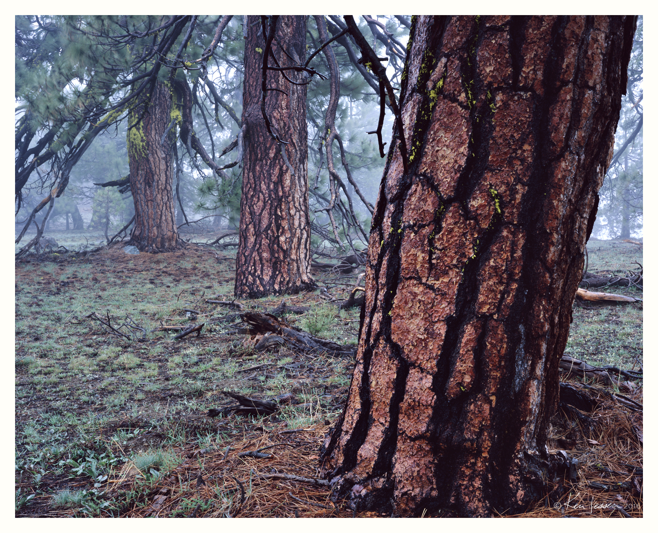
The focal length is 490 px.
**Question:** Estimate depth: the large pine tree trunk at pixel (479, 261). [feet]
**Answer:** 6.3 ft

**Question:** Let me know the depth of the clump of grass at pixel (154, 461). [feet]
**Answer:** 8.1 ft

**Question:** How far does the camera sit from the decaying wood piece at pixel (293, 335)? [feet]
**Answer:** 15.5 ft

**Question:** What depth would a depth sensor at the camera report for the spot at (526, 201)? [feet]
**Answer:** 6.2 ft

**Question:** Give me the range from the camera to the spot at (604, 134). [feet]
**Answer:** 6.4 ft

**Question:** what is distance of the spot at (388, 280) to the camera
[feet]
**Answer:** 6.7 ft

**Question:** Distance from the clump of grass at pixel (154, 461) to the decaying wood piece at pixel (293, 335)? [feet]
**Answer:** 7.7 ft

